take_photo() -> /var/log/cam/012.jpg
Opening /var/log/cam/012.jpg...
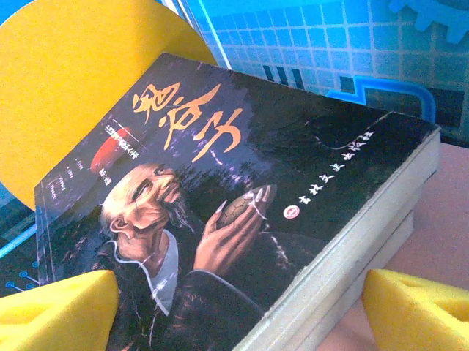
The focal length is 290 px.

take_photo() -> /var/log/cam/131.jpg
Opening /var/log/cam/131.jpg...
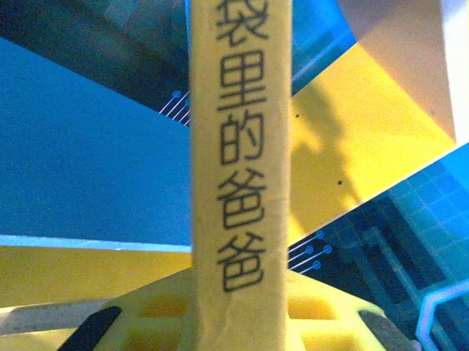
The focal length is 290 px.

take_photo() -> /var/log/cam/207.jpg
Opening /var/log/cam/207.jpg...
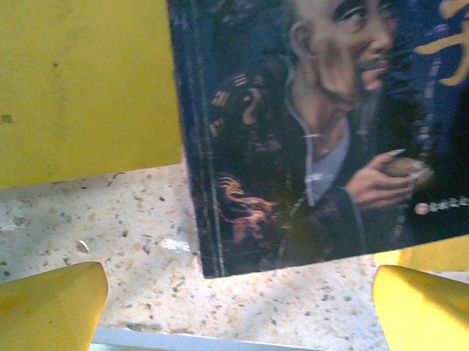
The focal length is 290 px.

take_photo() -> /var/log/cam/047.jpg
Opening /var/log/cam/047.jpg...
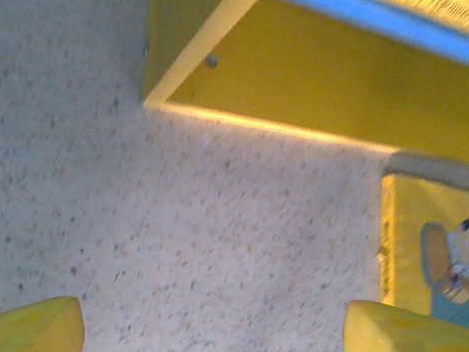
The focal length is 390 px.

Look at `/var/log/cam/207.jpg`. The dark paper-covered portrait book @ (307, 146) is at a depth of 4 in.
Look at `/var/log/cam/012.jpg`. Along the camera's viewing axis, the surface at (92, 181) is 7 in out.
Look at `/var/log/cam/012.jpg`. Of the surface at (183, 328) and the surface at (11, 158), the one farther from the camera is the surface at (11, 158).
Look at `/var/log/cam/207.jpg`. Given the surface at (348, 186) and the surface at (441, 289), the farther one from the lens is the surface at (348, 186).
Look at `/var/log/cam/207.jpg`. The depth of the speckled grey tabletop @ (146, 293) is 5 in.
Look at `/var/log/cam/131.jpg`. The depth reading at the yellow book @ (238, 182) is 2 in.
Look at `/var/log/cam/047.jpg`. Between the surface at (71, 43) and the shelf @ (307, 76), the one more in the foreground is the surface at (71, 43).
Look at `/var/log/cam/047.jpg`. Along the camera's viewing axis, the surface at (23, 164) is 8 in out.
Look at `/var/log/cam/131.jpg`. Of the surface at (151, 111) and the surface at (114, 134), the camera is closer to the surface at (114, 134).
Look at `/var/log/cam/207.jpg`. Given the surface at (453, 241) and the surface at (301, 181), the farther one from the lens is the surface at (453, 241).
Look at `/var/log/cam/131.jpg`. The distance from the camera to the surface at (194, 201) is 2 in.
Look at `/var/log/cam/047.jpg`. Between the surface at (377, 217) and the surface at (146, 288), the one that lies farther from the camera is the surface at (377, 217).
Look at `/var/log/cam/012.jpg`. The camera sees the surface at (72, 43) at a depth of 8 in.
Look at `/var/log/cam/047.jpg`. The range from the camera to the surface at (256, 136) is 11 in.
